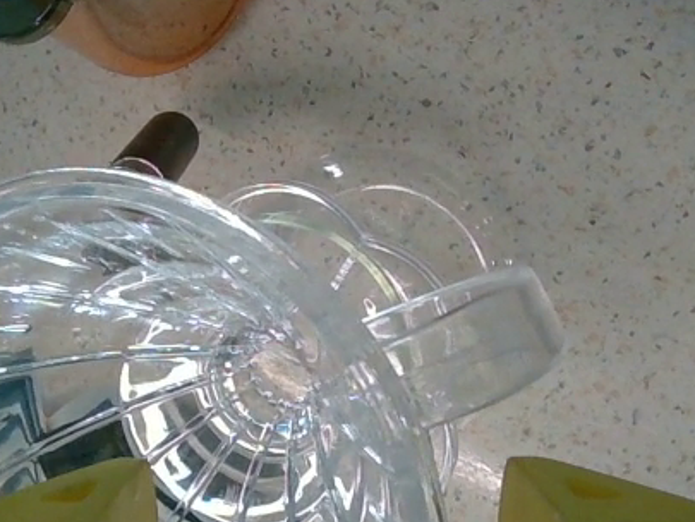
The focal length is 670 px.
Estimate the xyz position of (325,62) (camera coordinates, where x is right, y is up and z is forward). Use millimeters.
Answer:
(-9, 82, 274)

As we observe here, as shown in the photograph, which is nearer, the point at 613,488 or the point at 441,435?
the point at 613,488

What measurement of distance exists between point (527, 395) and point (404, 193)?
0.093m

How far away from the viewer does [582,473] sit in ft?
0.283

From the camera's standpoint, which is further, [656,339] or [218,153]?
[218,153]

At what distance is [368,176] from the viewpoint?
274mm

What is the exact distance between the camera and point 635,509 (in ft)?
0.245

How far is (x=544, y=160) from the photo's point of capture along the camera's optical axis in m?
0.253

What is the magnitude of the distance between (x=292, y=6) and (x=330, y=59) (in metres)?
0.028

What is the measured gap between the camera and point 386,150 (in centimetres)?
27.1

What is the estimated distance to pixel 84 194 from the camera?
97 mm

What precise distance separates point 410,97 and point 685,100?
3.84 inches

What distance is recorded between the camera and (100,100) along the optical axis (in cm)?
30.9

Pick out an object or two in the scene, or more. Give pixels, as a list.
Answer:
- clear dripper [145, 358]

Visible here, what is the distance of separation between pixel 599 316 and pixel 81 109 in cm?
24.7

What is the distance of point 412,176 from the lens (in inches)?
10.58

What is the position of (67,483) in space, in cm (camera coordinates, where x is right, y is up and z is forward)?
(-3.4, -2.7, 8.1)

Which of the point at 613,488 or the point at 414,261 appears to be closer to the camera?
the point at 613,488
